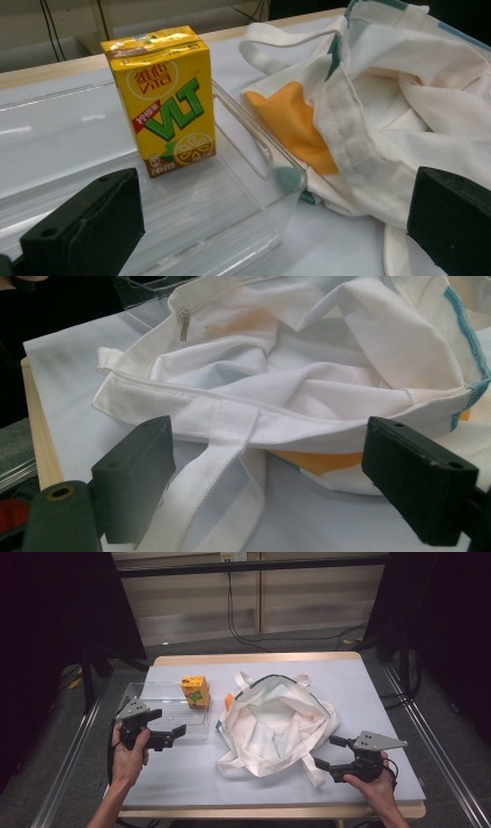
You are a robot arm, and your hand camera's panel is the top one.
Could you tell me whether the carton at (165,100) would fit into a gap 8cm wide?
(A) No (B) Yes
B
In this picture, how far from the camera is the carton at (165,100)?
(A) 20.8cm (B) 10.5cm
A
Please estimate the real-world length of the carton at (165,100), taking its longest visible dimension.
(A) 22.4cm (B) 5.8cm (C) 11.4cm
C
